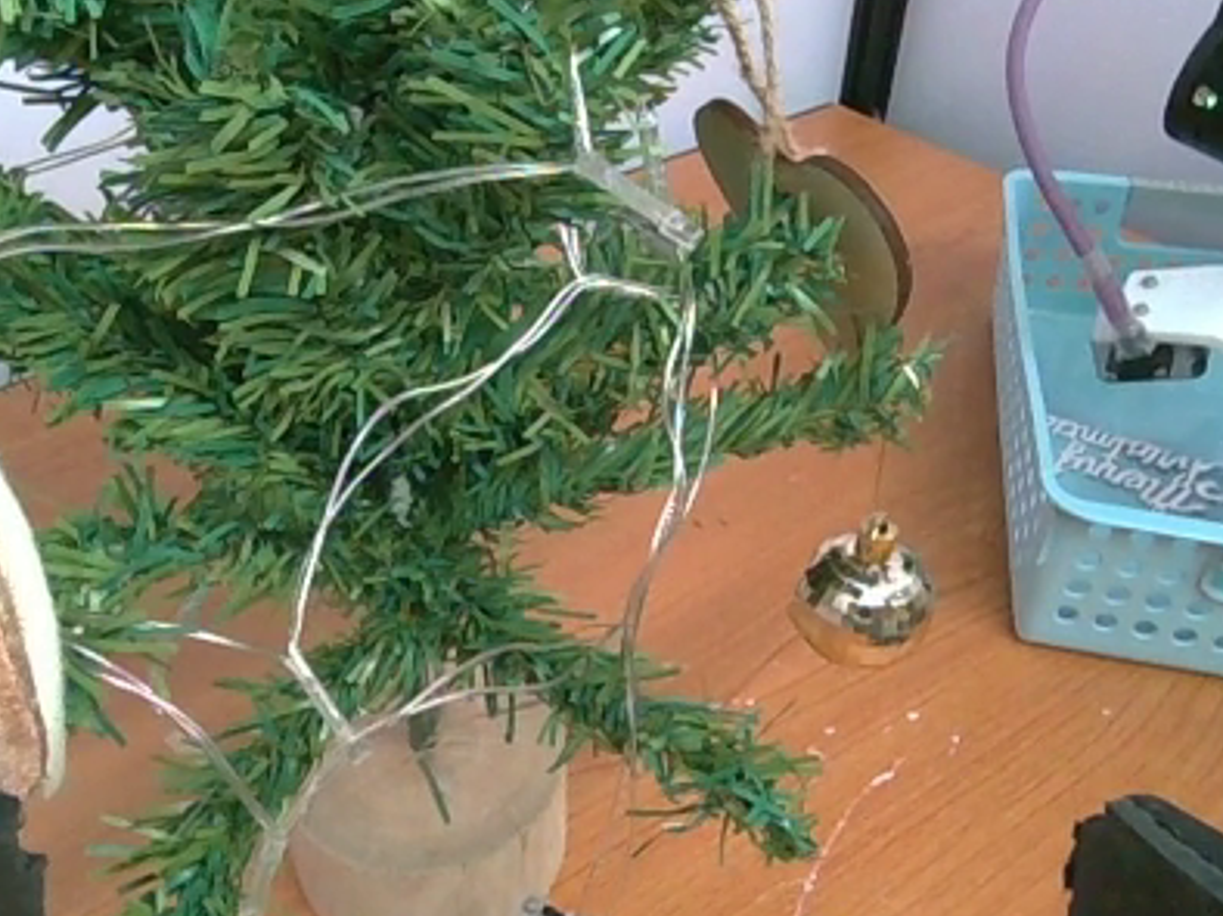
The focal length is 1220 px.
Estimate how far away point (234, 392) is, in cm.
26.2
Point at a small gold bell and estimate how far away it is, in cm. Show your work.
Pixel: (864, 600)
Endpoints: (814, 646), (910, 550)
Size in the image = √((910 − 814)² + (646 − 550)²) = 136 px
True size ≈ 3.7 cm
Distance from the camera = focal length × true size / size in the image = 1220 × 3.7 / 136 = 33.2 cm
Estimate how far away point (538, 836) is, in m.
0.38
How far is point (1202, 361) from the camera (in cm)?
48.2
